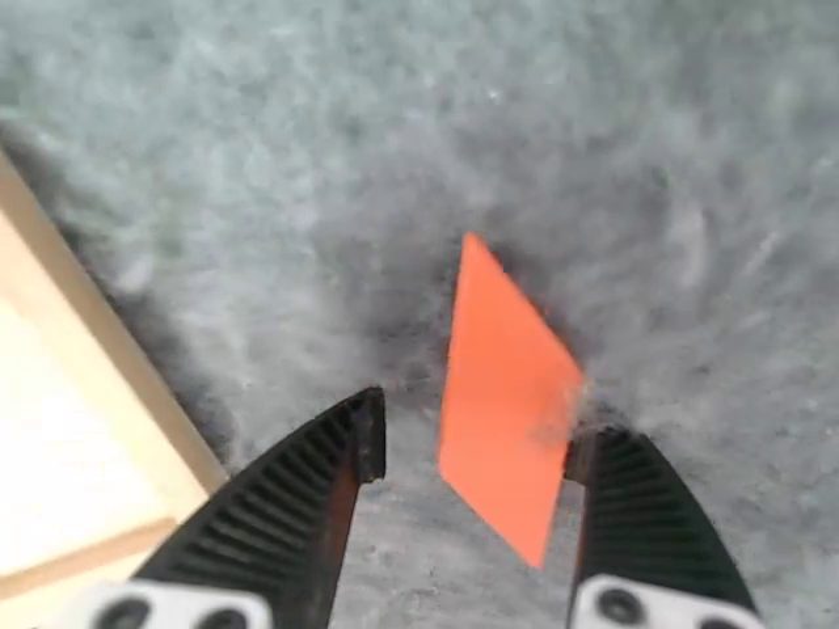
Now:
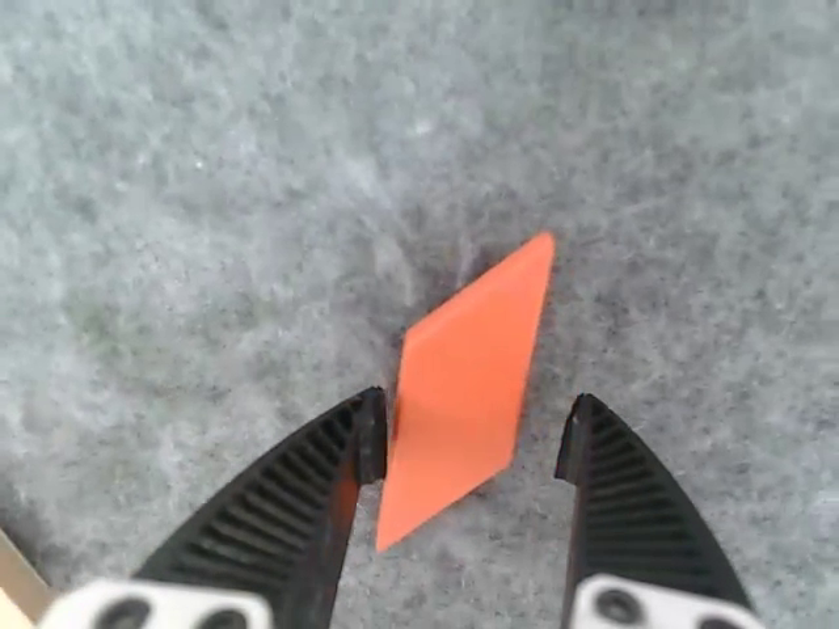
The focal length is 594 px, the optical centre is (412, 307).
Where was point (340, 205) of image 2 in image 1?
[638, 164]
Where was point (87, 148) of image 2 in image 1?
[366, 64]
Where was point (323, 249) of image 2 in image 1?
[604, 212]
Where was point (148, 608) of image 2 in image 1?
on the gripper
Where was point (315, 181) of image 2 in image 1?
[618, 134]
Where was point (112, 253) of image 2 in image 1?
[371, 189]
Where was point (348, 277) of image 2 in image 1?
[624, 246]
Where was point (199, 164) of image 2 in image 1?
[491, 98]
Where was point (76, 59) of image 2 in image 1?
out of view
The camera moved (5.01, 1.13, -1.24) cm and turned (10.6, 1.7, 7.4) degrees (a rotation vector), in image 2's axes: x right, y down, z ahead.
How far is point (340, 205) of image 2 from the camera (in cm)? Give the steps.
In image 1: (638, 164)
Lens distortion: small
Corrected for the turn = (638, 164) rotated by (-10.6, -1.7, -7.4) degrees = (599, 252)
Shift in x = 599 − 340 = 259 px
Pixels from centre = 599 − 412 = 187 px
Depth = (focal length × move right − pixels from centre × move ahead) ÷ shift = (594 × 5.01 − 187 × (-1.24)) ÷ 259 = (2975.94 − (-231.88)) ÷ 259 = 3207.82 ÷ 259 = 12.4 cm
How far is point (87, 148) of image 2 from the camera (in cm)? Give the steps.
In image 1: (366, 64)
Lens distortion: small
Corrected for the turn = (366, 64) rotated by (-10.6, -1.7, -7.4) degrees = (329, 192)
Shift in x = 329 − 87 = 242 px
Pixels from centre = 329 − 412 = -83 px
Depth = (focal length × move right − pixels from centre × move ahead) ÷ shift = (594 × 5.01 − (-83) × (-1.24)) ÷ 242 = (2975.94 − 102.92) ÷ 242 = 2873.02 ÷ 242 = 11.9 cm
